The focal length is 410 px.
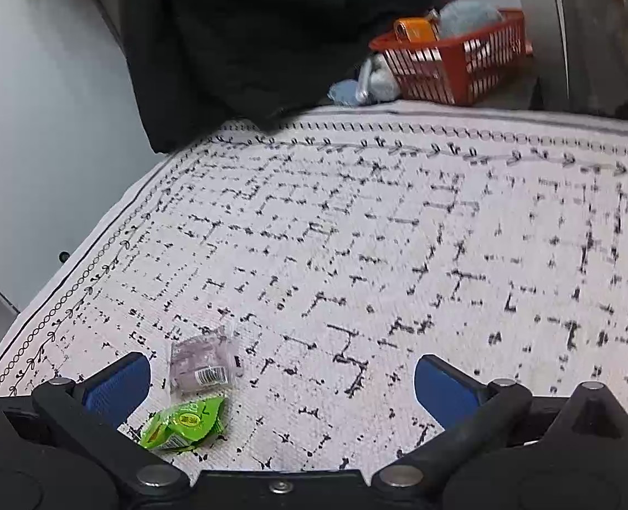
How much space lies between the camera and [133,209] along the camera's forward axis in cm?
47.2

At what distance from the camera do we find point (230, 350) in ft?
0.866

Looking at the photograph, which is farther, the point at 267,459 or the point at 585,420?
the point at 267,459

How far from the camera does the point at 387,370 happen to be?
21.8 centimetres

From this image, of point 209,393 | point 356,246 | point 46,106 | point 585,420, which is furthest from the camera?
point 46,106

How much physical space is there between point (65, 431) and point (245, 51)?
0.461 m

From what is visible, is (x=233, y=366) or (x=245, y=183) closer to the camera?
(x=233, y=366)

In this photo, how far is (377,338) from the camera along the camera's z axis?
237 mm

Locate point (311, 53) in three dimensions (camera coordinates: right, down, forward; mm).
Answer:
(0, -249, 470)

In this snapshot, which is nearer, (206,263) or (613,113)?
(206,263)

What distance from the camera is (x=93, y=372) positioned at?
307mm

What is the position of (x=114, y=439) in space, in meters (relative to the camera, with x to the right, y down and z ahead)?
(-0.035, 0.033, 0.062)

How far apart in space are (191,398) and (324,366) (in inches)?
3.61

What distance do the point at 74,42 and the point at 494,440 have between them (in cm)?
152.3

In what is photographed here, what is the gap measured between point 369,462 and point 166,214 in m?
0.347

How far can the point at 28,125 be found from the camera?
1040mm

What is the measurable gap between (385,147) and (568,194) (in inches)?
6.84

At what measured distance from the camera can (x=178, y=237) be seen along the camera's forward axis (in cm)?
39.2

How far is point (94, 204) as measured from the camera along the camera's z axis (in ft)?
4.250

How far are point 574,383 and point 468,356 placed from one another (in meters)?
0.060

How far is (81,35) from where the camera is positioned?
110.1cm

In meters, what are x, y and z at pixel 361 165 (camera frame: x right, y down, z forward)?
(0.043, -0.079, 0.360)

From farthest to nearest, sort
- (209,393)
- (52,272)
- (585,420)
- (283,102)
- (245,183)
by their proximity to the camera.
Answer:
(52,272), (283,102), (245,183), (209,393), (585,420)
